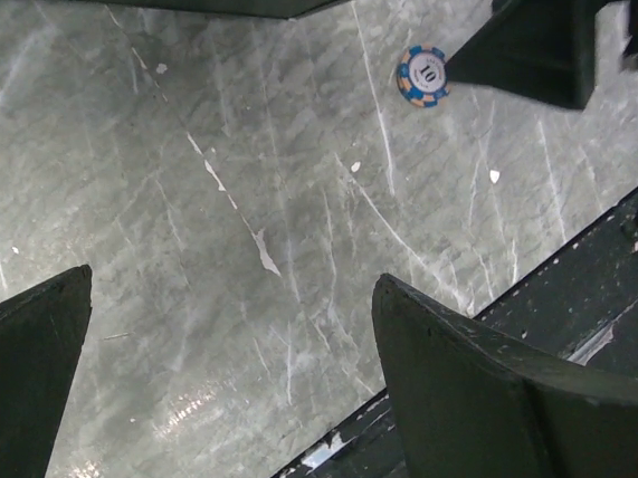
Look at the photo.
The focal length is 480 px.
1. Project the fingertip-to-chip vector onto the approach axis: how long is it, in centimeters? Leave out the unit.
21.0
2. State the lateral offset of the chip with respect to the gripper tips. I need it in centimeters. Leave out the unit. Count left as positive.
-12.1
